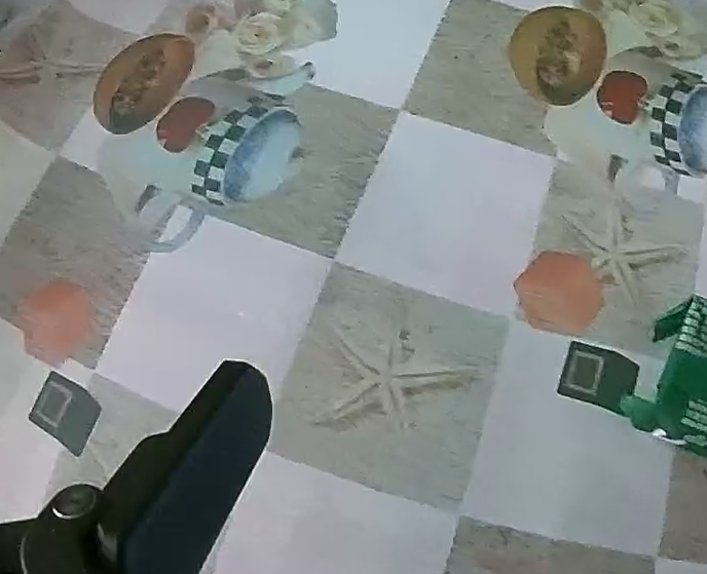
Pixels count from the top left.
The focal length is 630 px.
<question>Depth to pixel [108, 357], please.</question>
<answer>Roughly 20.0 centimeters.</answer>
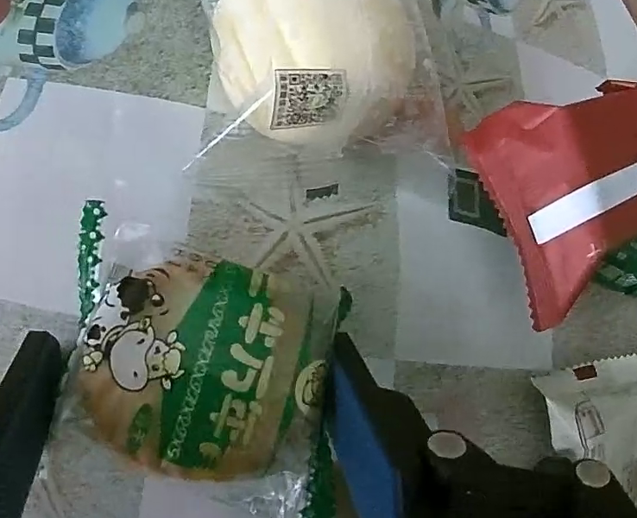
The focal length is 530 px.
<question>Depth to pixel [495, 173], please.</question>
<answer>Roughly 14.4 centimeters.</answer>
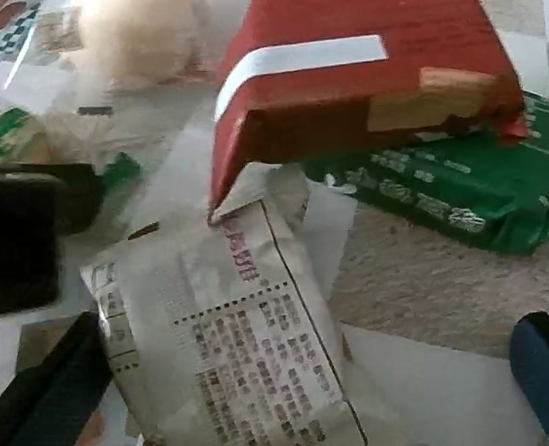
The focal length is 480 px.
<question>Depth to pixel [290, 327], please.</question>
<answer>Roughly 9.9 centimeters.</answer>
